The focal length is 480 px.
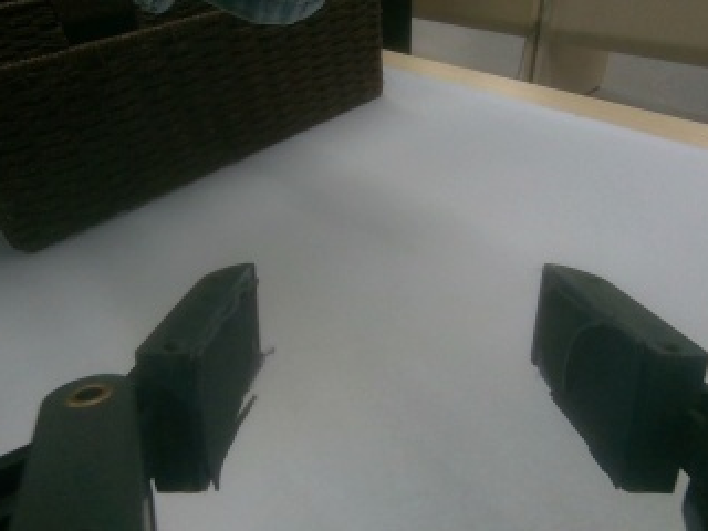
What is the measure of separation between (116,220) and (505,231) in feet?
0.96

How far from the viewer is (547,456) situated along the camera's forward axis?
0.660ft

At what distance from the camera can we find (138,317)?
0.29 metres

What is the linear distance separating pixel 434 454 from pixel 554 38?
1962 mm

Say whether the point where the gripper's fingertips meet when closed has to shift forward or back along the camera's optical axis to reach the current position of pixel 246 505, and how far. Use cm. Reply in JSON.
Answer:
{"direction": "forward", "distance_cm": 8.5}

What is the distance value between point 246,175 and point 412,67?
0.32 metres

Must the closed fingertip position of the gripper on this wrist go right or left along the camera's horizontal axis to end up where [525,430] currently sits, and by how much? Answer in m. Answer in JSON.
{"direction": "right", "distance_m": 0.067}

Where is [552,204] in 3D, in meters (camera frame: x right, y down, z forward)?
(0.141, -0.043, 0.340)

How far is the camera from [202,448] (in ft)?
0.23

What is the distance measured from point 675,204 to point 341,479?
29.1cm

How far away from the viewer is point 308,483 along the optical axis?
20.2 centimetres

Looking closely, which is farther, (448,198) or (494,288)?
(448,198)

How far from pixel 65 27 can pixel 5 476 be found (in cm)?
60.9

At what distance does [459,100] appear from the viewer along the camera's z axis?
1.633ft

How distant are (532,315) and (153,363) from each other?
233mm

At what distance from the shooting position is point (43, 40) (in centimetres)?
50.7

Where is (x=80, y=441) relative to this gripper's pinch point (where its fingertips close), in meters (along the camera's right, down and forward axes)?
(-0.042, 0.015, -0.054)

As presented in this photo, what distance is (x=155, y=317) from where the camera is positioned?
11.35 inches

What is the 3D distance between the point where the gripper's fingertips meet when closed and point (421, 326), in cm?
15.7

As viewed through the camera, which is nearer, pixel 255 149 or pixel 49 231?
pixel 49 231

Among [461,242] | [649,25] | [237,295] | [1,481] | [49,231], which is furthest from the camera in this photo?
[649,25]

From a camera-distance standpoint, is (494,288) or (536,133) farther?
(536,133)

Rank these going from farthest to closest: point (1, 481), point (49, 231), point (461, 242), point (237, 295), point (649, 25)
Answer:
point (649, 25) > point (49, 231) > point (461, 242) > point (237, 295) > point (1, 481)

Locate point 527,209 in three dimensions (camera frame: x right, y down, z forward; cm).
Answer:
(12.3, -4.0, 34.0)

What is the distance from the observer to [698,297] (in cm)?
26.1

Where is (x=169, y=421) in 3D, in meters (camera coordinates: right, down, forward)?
(-0.027, 0.023, 0.071)

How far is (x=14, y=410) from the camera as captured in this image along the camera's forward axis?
0.24 m
